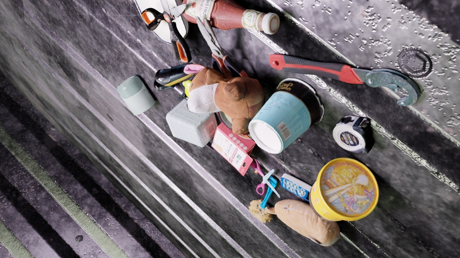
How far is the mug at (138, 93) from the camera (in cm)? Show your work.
Opposite edges: (125, 79), (145, 111)
Real size ≈ 12.1 cm
Size in the image = sqrt((145 - 125)^2 + (111 - 79)^2) = 38 px
Focal length ≈ 370 px
Depth = focal length * real size / size in the image = 370 * 12.1 / 38 = 117.8 cm
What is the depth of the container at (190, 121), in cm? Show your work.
Opposite edges: (167, 113), (213, 137)
Real size ≈ 14.2 cm
Size in the image = sqrt((213 - 167)^2 + (137 - 113)^2) = 52 px
Depth = focal length * real size / size in the image = 370 * 14.2 / 52 = 101.0 cm
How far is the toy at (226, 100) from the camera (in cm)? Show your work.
Opposite edges: (192, 79), (257, 112)
Real size ≈ 15.1 cm
Size in the image = sqrt((257 - 192)^2 + (112 - 79)^2) = 73 px
Depth = focal length * real size / size in the image = 370 * 15.1 / 73 = 76.5 cm
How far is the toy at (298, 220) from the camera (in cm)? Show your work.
Opposite edges: (277, 202), (337, 240)
Real size ≈ 18.4 cm
Size in the image = sqrt((337 - 277)^2 + (240 - 202)^2) = 71 px
Depth = focal length * real size / size in the image = 370 * 18.4 / 71 = 95.9 cm
